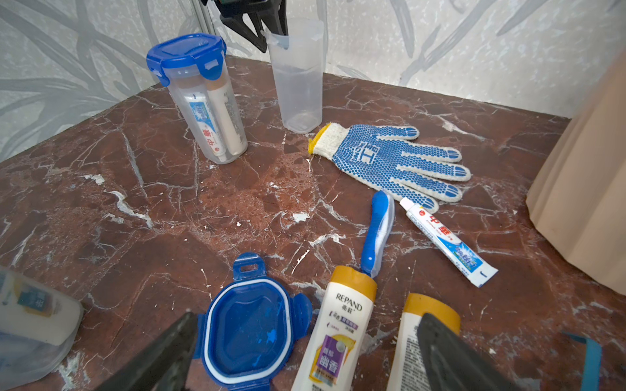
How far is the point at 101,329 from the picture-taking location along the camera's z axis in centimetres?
21.3

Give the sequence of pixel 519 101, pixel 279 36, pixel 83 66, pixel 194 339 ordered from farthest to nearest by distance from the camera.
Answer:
1. pixel 83 66
2. pixel 519 101
3. pixel 279 36
4. pixel 194 339

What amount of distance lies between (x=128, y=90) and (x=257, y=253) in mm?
619

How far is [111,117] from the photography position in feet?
1.57

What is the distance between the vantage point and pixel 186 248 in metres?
0.26

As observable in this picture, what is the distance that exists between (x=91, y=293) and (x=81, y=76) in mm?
522

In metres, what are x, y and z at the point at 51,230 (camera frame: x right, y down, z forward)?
(-0.342, 0.042, 0.294)

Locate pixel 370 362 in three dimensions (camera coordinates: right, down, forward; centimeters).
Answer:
(5.4, 12.7, 18.1)

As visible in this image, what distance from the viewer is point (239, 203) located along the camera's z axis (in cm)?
29.8

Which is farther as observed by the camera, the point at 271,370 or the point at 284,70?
the point at 284,70

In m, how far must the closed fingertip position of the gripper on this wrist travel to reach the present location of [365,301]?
0.11

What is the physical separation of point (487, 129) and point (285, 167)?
332 millimetres

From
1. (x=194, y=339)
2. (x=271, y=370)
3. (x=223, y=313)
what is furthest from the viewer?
(x=223, y=313)

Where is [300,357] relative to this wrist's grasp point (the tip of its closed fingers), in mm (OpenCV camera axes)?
(-5, 77, 92)

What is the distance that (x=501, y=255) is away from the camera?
228mm

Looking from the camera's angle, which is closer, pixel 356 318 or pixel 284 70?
pixel 356 318

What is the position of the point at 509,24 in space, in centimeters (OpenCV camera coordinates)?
(33.3, -26.2, 35.9)

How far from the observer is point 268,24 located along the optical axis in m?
0.28

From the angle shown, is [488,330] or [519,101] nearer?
[488,330]

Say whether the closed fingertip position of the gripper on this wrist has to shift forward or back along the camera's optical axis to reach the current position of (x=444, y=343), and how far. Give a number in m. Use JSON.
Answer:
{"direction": "back", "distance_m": 0.018}

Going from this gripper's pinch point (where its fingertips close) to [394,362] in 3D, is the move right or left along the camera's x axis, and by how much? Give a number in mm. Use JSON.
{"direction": "right", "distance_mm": 67}

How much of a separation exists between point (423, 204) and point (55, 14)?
0.75 meters

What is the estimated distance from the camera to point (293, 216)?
278 millimetres

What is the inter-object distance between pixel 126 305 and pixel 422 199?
34.6 centimetres

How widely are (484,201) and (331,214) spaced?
190mm

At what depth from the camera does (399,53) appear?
464 millimetres

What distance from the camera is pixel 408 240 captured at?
24.6 cm
